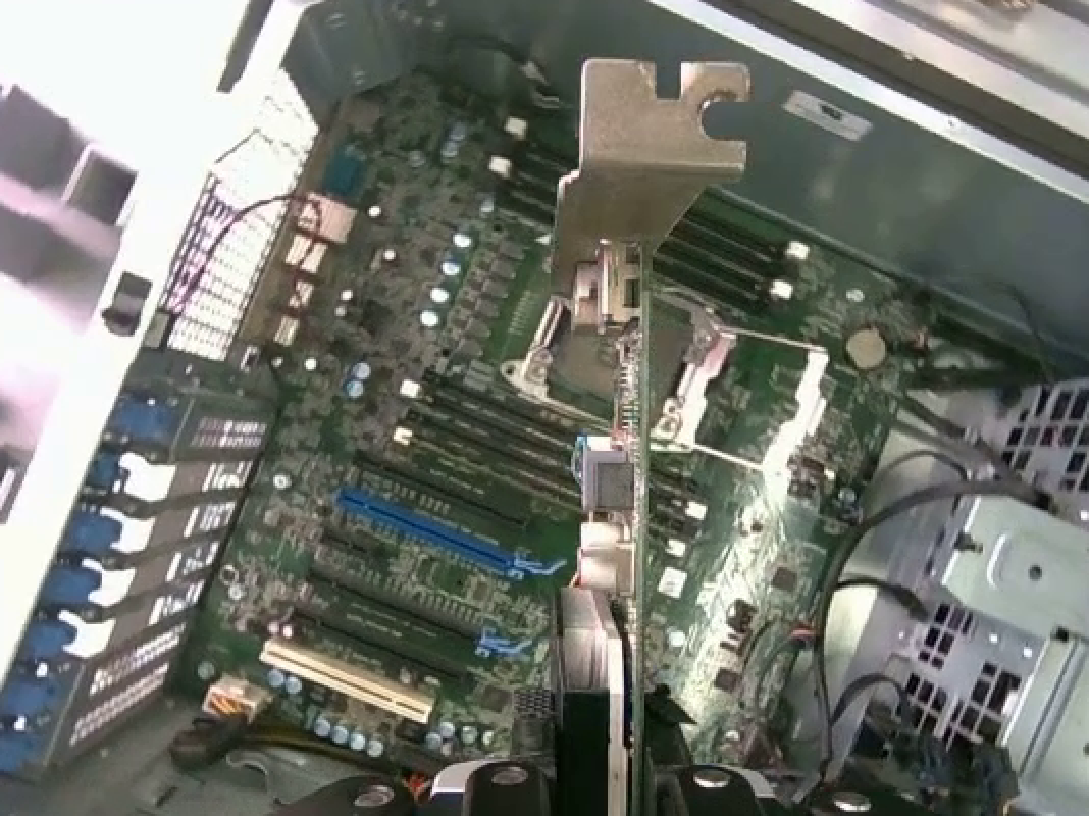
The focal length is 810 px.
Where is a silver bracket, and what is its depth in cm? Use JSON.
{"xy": [1022, 568], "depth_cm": 32.9}
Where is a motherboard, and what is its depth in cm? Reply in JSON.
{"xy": [402, 551], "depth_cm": 39.6}
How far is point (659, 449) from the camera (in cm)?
40.0
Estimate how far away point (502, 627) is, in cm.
39.9
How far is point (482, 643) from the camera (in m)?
0.386
